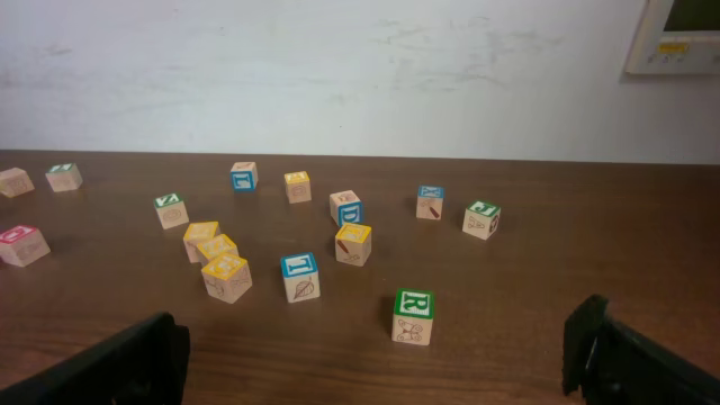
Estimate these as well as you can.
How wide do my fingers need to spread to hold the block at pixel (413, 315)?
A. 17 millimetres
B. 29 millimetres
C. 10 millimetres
B
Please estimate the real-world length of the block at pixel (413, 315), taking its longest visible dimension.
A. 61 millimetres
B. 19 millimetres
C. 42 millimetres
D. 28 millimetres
C
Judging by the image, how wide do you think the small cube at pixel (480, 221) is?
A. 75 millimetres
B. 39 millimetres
B
